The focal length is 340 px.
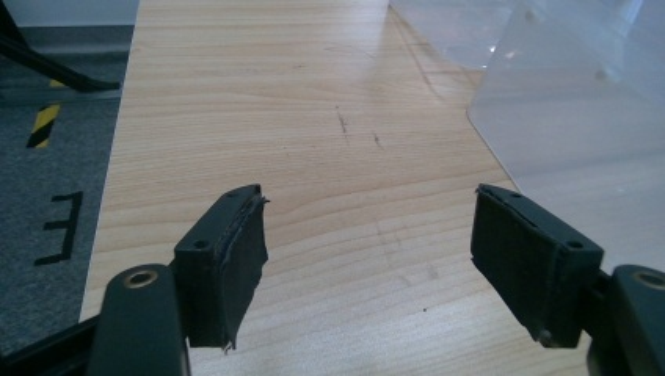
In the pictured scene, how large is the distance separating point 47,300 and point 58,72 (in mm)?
726

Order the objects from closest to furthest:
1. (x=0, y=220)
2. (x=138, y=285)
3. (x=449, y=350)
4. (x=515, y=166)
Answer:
(x=138, y=285), (x=449, y=350), (x=515, y=166), (x=0, y=220)

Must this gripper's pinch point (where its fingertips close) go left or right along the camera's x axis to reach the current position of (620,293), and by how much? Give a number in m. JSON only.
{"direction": "right", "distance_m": 0.042}

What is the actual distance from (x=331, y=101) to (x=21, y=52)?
3.959 feet

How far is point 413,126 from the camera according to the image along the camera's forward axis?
250 mm

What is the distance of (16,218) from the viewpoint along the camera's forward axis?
0.841m

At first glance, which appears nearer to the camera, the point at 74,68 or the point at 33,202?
the point at 33,202

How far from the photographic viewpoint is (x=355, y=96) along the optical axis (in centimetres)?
26.5

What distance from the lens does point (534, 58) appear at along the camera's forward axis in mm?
198

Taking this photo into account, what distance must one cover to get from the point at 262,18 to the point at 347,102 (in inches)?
5.63

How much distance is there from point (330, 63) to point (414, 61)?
0.256ft

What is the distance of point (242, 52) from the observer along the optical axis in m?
0.286

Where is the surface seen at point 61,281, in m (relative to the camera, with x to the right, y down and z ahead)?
(-0.608, 0.209, 0.757)

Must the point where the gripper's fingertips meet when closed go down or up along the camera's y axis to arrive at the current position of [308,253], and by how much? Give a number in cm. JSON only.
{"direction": "down", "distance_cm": 2.6}

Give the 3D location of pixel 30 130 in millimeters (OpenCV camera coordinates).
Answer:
(-909, -173, 1016)

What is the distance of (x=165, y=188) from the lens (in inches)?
7.61

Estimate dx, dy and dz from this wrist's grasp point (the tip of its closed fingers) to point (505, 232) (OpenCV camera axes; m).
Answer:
(0.034, 0.004, -0.028)

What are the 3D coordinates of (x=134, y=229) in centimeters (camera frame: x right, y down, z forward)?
(-10.3, 2.1, 17.6)

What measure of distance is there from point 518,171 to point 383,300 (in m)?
0.128

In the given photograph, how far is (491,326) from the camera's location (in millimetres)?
163

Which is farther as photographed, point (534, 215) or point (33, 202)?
point (33, 202)

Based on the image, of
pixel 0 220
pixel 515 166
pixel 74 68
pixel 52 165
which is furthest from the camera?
pixel 74 68

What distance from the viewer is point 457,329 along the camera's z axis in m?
0.160

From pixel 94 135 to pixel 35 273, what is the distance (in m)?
0.445

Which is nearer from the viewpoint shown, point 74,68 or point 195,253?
point 195,253

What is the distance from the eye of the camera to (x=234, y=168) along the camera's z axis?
0.208 meters

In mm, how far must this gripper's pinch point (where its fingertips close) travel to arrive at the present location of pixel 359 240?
75
